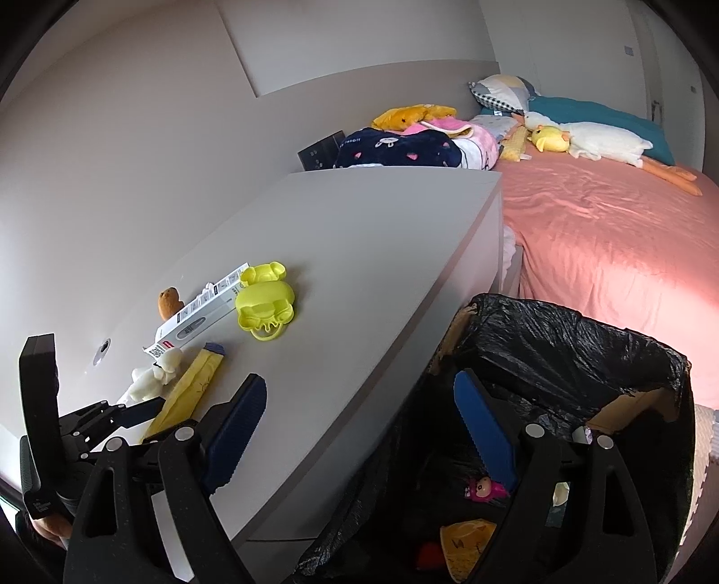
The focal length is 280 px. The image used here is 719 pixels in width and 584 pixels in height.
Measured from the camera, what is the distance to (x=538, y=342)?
0.27 m

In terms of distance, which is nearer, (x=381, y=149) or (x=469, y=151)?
(x=381, y=149)

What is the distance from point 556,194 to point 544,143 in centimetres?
49.8

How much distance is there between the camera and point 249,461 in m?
0.15

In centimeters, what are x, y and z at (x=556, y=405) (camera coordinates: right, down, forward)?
(29.2, 15.5, 31.5)

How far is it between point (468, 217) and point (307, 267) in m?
0.18

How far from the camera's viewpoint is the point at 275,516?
0.14 meters

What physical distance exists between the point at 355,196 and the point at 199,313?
263 mm

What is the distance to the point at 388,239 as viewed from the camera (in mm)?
280

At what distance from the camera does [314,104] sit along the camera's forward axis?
0.58 m

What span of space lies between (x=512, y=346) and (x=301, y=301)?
0.25m

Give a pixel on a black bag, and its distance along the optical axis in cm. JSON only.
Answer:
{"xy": [566, 355], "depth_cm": 25.2}

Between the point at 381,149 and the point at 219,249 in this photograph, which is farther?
the point at 381,149

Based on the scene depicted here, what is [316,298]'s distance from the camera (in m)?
0.25

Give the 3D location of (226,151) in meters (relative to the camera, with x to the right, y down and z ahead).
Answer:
(-0.288, -0.321, 0.473)

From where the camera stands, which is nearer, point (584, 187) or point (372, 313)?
point (372, 313)

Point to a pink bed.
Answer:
(607, 234)

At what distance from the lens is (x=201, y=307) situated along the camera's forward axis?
0.26 metres

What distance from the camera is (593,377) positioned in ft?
0.78
